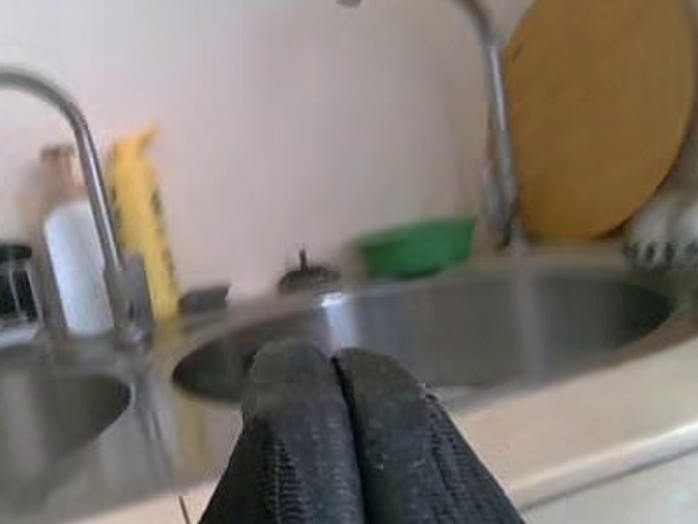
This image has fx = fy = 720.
The distance from the camera to the surface at [85, 389] is 57.0 cm.
From the viewpoint of this photo, the surface at [494, 34] is 78.6 cm away.
The range from the camera to the surface at [633, 271] is 60.1 cm.
Between the surface at [484, 150] and the surface at [306, 380], the one that comes first in depth is the surface at [306, 380].
In this image, the depth of the surface at [210, 283] is roughly 77.4 cm.
The surface at [264, 174] lies at roughly 78.9 cm from the camera.
Between the surface at [210, 283] and the surface at [494, 34], the distance is 40.5 cm.
